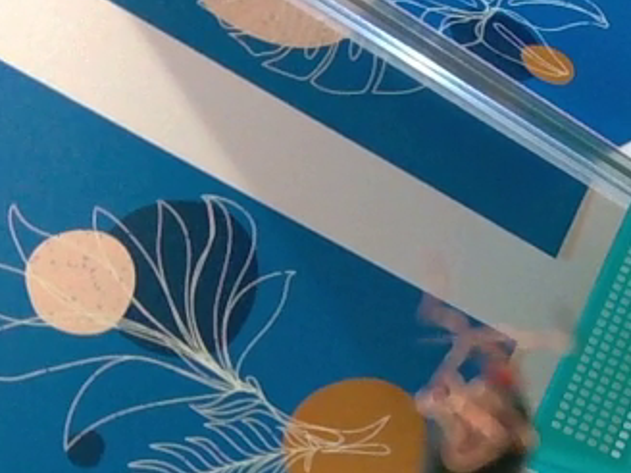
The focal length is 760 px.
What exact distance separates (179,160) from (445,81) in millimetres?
297

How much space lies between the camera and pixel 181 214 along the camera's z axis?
0.80m

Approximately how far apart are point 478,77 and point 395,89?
9.2cm

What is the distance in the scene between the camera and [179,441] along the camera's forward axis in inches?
30.01

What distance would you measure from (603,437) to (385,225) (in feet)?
1.05

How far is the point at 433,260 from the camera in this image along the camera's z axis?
0.83m

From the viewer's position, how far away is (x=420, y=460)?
0.79m

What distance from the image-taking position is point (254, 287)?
799 millimetres

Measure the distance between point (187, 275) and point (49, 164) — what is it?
0.17 m

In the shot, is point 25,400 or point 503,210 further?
point 503,210

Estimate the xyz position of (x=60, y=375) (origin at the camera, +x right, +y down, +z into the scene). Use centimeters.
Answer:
(-24.3, 13.6, 76.0)

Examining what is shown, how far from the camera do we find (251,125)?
32.61 inches

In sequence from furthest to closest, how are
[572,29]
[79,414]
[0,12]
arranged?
[0,12]
[79,414]
[572,29]

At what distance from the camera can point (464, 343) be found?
2.675 ft

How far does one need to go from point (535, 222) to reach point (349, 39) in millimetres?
290

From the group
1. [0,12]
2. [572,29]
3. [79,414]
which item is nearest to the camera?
[572,29]

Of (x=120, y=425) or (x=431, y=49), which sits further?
(x=431, y=49)

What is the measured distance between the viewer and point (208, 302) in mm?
790

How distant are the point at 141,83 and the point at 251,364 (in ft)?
1.00

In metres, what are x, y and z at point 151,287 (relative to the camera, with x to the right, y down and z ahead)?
(-0.161, 0.053, 0.786)

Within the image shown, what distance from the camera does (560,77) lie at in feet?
2.57

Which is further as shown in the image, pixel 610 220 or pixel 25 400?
pixel 610 220

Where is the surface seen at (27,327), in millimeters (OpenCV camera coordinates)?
(-272, 90, 765)
